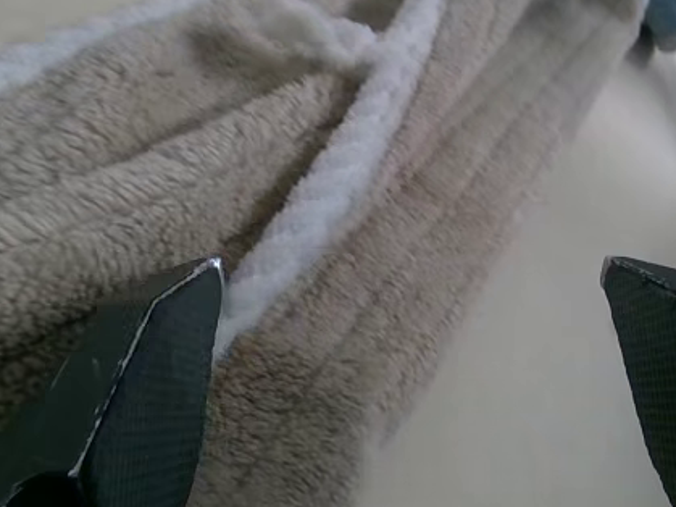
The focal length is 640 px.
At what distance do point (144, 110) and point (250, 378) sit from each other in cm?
5.4

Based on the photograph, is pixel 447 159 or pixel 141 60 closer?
pixel 141 60

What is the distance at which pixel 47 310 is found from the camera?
85 mm

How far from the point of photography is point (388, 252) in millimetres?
134

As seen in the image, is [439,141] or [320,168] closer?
[320,168]

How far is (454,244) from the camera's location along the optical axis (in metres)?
0.15

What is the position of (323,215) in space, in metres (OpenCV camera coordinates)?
(-0.003, -0.007, 0.120)

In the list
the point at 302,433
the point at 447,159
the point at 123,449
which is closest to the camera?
the point at 123,449

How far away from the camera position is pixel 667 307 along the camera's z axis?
80 millimetres

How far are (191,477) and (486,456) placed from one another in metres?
0.07

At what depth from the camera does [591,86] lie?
0.25 m

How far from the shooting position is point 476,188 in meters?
0.17

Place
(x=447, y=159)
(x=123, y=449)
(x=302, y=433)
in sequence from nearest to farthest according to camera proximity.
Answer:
(x=123, y=449), (x=302, y=433), (x=447, y=159)

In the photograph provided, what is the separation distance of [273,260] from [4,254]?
0.138 ft

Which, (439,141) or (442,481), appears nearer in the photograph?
(442,481)

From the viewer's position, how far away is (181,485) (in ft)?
0.26

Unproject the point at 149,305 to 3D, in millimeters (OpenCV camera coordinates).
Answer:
(-22, 6, 73)

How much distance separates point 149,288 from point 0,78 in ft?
0.18

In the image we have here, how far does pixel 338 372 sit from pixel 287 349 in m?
0.01

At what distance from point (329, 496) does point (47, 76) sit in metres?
0.09

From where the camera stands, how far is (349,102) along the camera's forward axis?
141 mm

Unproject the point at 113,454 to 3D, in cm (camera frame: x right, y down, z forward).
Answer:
(-2.2, 1.9, 6.2)

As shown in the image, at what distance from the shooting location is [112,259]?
94mm
